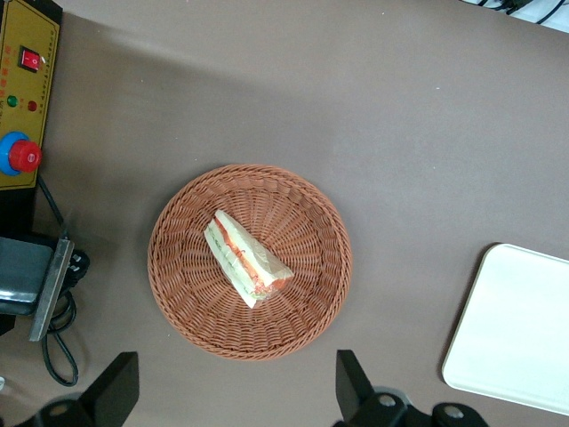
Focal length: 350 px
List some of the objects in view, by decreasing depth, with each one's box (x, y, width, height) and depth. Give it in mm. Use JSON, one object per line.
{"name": "white tray", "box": [443, 245, 126, 170], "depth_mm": 590}
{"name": "brown wicker basket", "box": [148, 165, 204, 195], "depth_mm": 528}
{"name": "wrapped sandwich", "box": [204, 210, 89, 98], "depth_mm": 436}
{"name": "yellow control box", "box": [0, 0, 61, 190], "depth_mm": 431}

